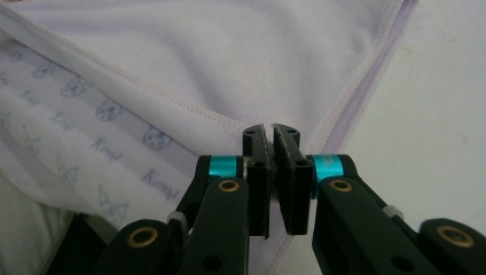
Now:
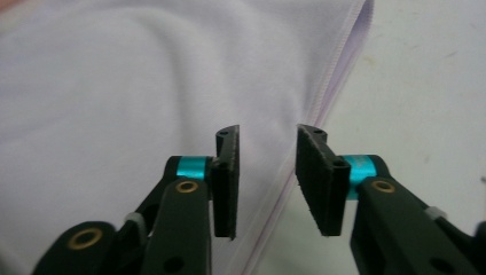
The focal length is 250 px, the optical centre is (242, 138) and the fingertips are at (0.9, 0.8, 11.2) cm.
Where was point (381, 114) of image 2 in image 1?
[420, 99]
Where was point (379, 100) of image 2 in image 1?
[419, 86]
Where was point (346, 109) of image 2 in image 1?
[386, 93]
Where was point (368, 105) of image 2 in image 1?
[407, 91]
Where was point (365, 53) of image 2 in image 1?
[404, 43]
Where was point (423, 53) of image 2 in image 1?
[462, 45]
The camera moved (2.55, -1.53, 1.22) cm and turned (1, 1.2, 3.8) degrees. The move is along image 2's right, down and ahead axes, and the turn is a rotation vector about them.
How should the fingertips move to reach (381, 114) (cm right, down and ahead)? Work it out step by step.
Same point in image 1: (420, 99)
Lens distortion: small
Without the rotation = (420, 99) rotated by (-1, -1.2, -3.8) degrees = (409, 93)
Disparity in x = 409 − 381 = 28 px
Pixels from centre = 409 − 242 = 167 px
Depth = (focal length × move right − pixels from centre × move ahead) ÷ disparity = (250 × 2.55 − 167 × 1.22) ÷ 28 = (637.5 − 203.74) ÷ 28 = 433.76 ÷ 28 = 15.5 cm
Right of the camera = (x − centre x) × depth ÷ focal length = (381 − 242) × 15.5 ÷ 250 = 8.6 cm
Down from the camera = (y − centre y) × depth ÷ focal length = (114 − 138) × 15.5 ÷ 250 = -1.5 cm
From the fingertips = (right, down, depth) − fingertips = (8.6, -1.5, 15.5) − (0.9, 0.8, 11.2) = (7.7, -2.3, 4.3) cm
Between the fingers? no
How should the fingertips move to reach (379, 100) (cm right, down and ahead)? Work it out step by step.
Same point in image 1: (419, 86)
Lens distortion: small
Without the rotation = (419, 86) rotated by (-1, -1.2, -3.8) degrees = (407, 80)
Disparity in x = 407 − 379 = 28 px
Pixels from centre = 407 − 242 = 165 px
Depth = (focal length × move right − pixels from centre × move ahead) ÷ disparity = (250 × 2.55 − 165 × 1.22) ÷ 28 = (637.5 − 201.3) ÷ 28 = 436.2 ÷ 28 = 15.6 cm
Right of the camera ≈ 8.7 cm
Down from the camera ≈ -2.4 cm
From the fingertips = (right, down, depth) − fingertips = (8.7, -2.4, 15.6) − (0.9, 0.8, 11.2) = (7.8, -3.2, 4.4) cm
Between the fingers? no
